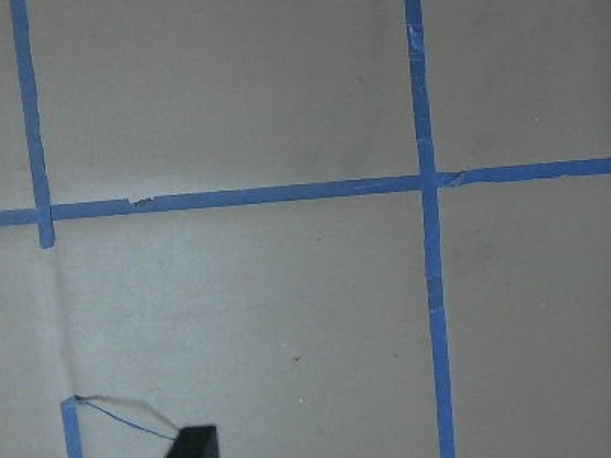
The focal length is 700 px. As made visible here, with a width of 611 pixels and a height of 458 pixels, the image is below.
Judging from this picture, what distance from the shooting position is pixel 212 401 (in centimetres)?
48.1

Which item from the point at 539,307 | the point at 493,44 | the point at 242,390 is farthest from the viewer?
the point at 242,390

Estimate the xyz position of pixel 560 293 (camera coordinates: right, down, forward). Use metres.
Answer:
(0.165, 0.043, 0.444)

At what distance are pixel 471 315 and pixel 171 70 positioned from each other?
0.247 metres

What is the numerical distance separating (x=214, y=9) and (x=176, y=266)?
6.50 inches

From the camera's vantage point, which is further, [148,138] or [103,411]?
[103,411]

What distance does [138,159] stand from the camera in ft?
1.493

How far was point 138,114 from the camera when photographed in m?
0.450

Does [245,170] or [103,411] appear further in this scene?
[103,411]

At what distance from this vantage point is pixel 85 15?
442mm

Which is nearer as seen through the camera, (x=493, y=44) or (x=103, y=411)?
(x=493, y=44)

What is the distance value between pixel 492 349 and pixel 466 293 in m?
0.042

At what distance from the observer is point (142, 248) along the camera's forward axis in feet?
1.529

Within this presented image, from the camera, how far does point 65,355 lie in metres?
0.485

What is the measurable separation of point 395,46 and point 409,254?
0.133m

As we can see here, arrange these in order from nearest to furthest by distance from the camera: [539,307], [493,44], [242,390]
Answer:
1. [493,44]
2. [539,307]
3. [242,390]

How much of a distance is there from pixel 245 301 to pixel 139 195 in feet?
0.314

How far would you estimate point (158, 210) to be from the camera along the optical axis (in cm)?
46.0

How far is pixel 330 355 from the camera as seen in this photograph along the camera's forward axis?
0.467 metres

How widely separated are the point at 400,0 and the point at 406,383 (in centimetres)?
24.7

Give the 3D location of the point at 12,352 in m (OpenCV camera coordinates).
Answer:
(-0.190, 0.080, 0.488)

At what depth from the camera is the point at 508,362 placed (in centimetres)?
45.6

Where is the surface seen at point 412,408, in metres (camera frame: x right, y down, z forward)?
(0.071, 0.119, 0.468)
